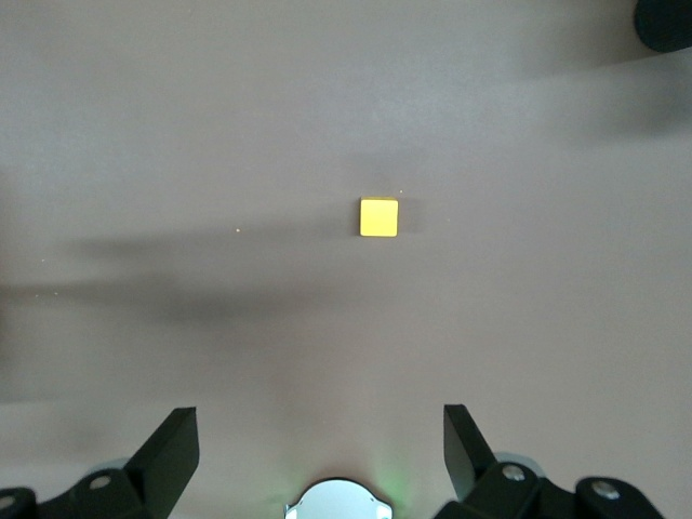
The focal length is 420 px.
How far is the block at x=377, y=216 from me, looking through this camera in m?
0.572

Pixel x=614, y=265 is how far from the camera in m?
0.627

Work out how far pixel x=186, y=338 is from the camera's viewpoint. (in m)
0.675

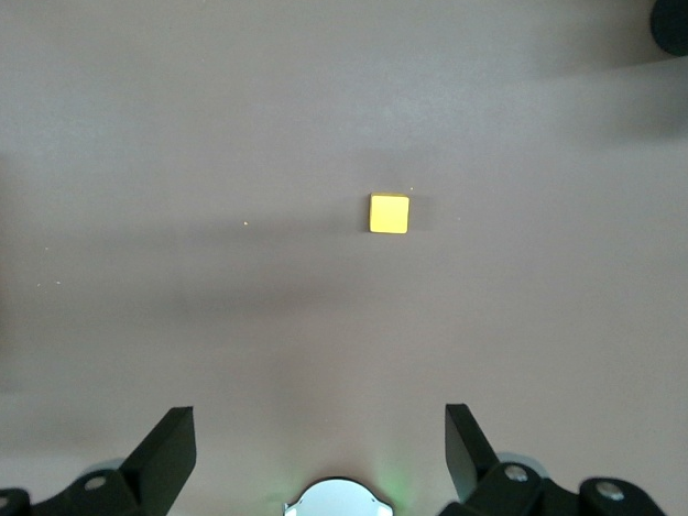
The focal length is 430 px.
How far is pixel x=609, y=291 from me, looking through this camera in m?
0.638

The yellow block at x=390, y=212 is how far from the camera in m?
0.577

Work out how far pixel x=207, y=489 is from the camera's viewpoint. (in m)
0.753

